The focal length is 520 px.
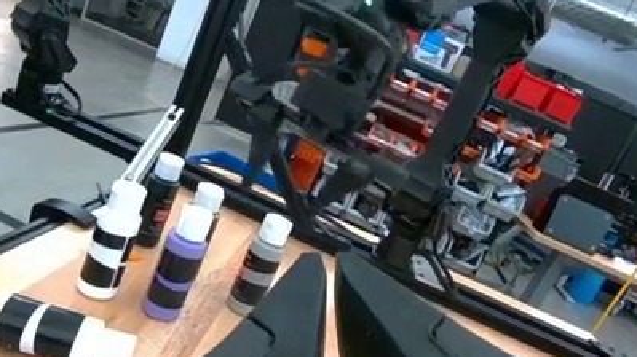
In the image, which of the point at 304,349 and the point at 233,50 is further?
the point at 233,50

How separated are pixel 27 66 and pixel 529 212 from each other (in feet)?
6.80

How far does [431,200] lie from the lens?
0.70 meters

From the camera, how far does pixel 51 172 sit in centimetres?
251.4

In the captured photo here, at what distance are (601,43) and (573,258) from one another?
2975mm

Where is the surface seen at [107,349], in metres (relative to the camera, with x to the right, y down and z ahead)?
(-0.141, 0.115, 0.333)

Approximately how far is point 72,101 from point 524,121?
6.202ft

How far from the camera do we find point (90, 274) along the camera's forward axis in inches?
16.04

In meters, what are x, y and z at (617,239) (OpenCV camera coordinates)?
(1.336, 0.277, 2.425)

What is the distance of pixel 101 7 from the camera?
177.07 inches

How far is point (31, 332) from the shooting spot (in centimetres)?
31.3

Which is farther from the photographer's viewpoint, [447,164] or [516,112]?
[516,112]

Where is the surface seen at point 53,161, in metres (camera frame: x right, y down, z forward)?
(-1.414, -0.090, 2.641)

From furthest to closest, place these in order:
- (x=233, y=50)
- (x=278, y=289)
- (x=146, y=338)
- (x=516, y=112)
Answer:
1. (x=516, y=112)
2. (x=233, y=50)
3. (x=146, y=338)
4. (x=278, y=289)

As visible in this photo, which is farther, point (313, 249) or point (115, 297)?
point (313, 249)

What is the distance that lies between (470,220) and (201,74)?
5.928 feet

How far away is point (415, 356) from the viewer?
64mm

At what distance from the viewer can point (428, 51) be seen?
2.27 m

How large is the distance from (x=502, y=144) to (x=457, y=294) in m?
1.60

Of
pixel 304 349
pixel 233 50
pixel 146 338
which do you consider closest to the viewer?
pixel 304 349

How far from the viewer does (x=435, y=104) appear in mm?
2287

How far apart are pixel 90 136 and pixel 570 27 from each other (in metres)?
4.59

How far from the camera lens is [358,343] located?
0.279ft
